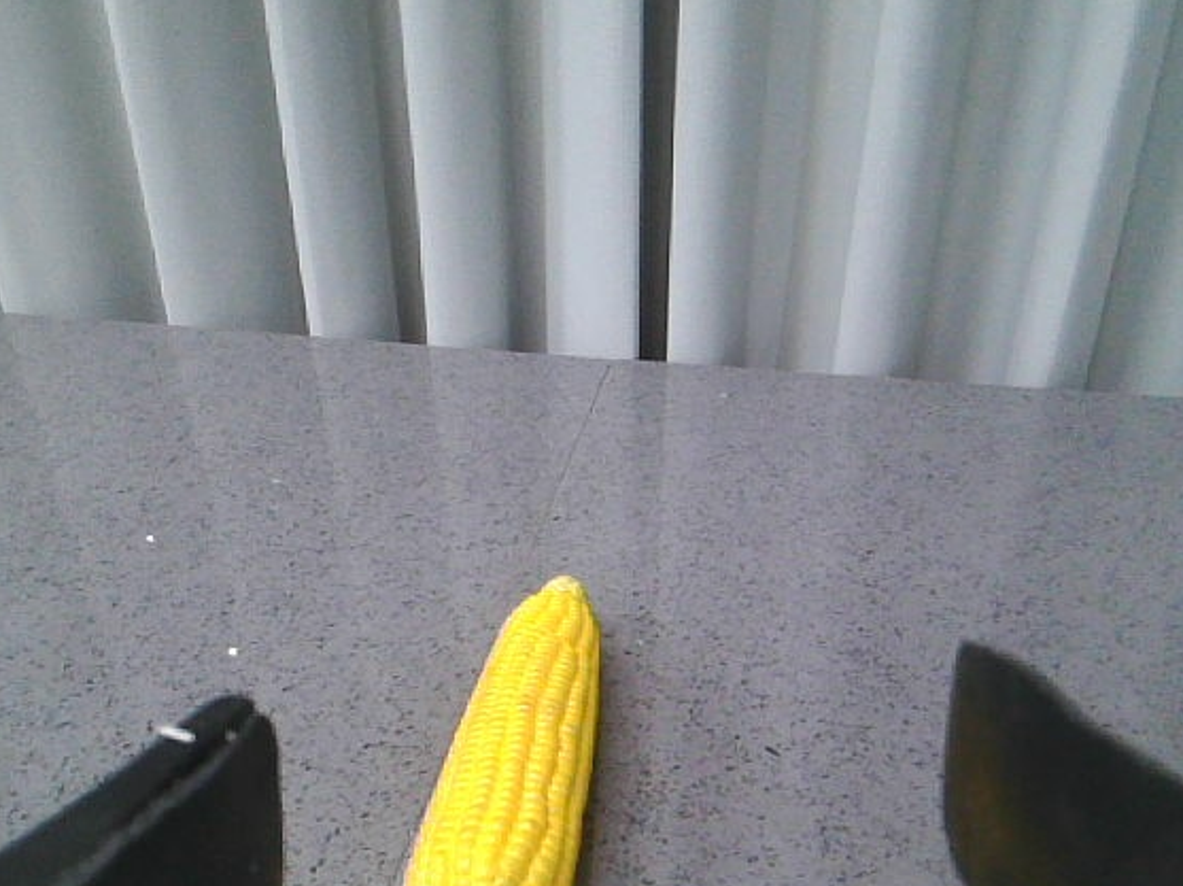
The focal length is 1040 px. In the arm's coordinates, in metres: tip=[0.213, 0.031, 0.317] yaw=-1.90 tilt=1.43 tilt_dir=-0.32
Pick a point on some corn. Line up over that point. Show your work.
Corn: at (500, 840)
Going straight down, the gripper lands: below the picture
Error right in the picture ≈ -0.040 m
Error up in the picture ≈ 0.133 m
Picture right, in the arm's axes = (cos(yaw), sin(yaw)) = (cos(-1.90), sin(-1.90)) = (-0.323, -0.946)
Picture up, in the arm's axes = (-sin(yaw), cos(yaw)) = (0.946, -0.323)
Move = error right * picture right + error up * picture up = -0.040 * (-0.323, -0.946) + 0.133 * (0.946, -0.323) = (0.139, -0.005) m
New position = tip + move = (0.213, 0.031) + (0.139, -0.005) = (0.352, 0.026) m
Distance to move = sqrt(0.139^2 + (-0.005)^2) = 0.139 m
Lined up before the move (within 0.02 m)? 0.139 >= 0.02, so no
